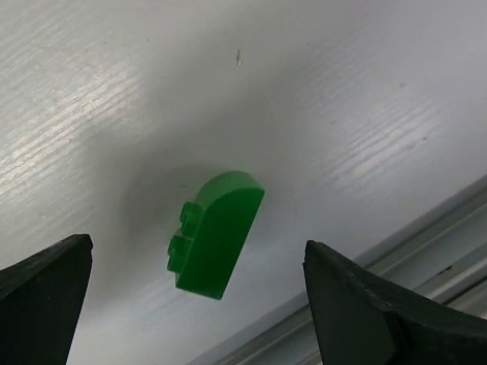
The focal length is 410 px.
Q1. What depth does the camera see the green lego at (205, 247) at (cm)? Roughly is fine.
A1. 15 centimeters.

